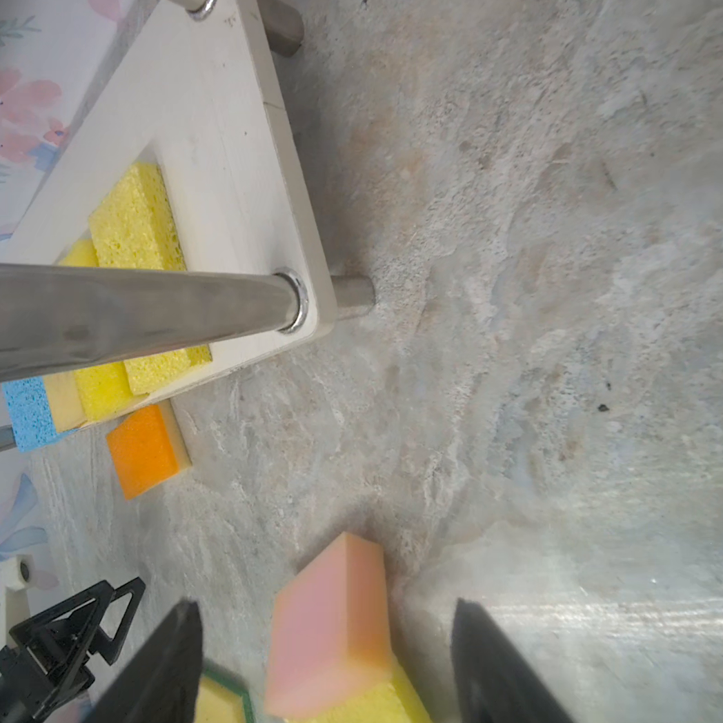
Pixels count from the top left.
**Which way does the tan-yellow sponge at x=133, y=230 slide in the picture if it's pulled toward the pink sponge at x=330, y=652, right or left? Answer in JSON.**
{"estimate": "right"}

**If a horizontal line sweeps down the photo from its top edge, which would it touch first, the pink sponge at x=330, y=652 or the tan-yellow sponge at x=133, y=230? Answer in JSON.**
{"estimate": "the tan-yellow sponge"}

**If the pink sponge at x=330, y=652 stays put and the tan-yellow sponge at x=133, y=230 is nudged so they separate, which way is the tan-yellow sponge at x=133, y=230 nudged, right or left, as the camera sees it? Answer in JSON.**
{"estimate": "left"}

